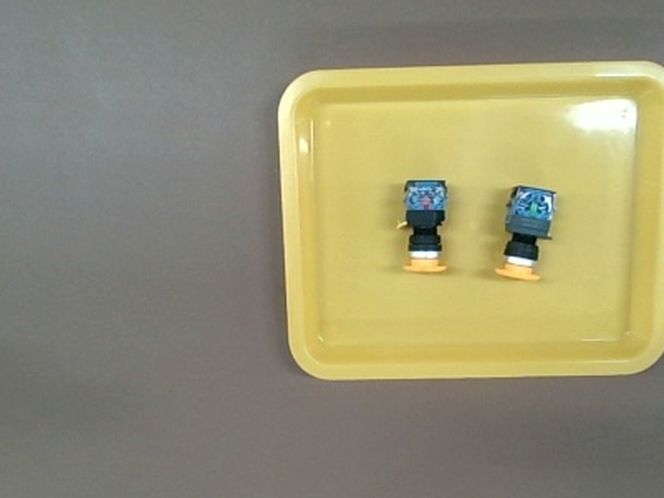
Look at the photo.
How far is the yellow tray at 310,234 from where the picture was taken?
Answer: 0.572m
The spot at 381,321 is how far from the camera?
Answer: 0.582m
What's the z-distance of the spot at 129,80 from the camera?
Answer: 0.579m
